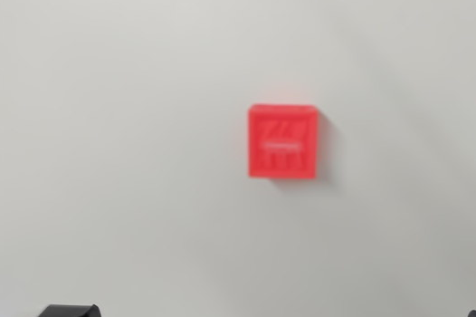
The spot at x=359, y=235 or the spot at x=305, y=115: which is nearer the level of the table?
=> the spot at x=359, y=235
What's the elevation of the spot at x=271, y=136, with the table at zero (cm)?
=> 4.7 centimeters
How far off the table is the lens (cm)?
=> 40.0 centimeters
